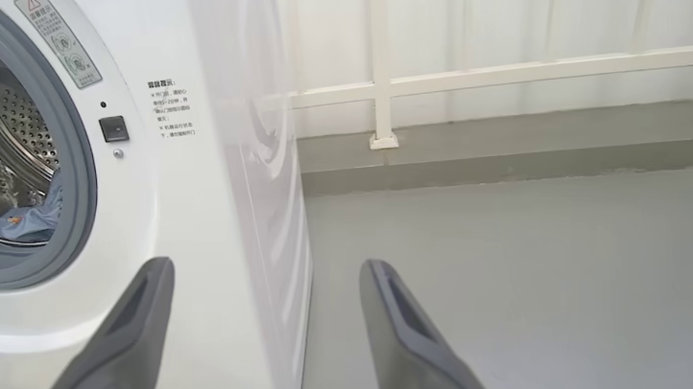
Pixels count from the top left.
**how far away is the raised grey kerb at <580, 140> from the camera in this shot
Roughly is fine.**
46 in.

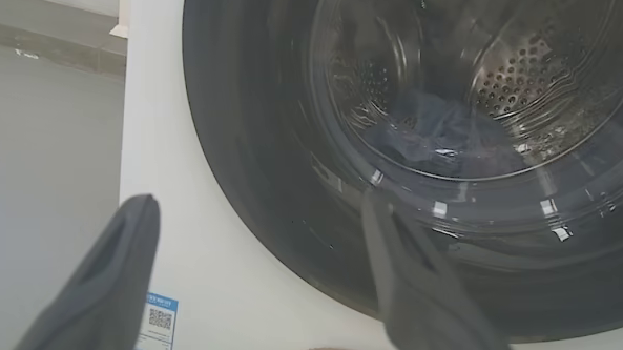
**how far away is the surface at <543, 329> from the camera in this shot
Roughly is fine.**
18 in.

